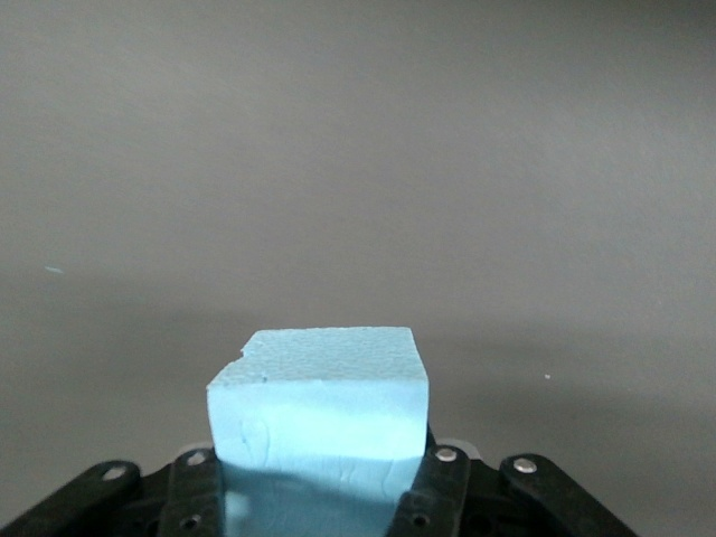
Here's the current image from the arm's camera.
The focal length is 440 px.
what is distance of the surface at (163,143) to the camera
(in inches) 13.7 in
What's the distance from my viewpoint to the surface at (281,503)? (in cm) 11.8 cm
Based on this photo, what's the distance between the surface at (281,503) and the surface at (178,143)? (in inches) 12.3 in
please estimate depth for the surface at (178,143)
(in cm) 34.8 cm
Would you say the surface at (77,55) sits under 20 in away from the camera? yep
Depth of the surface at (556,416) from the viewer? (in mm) 381 mm
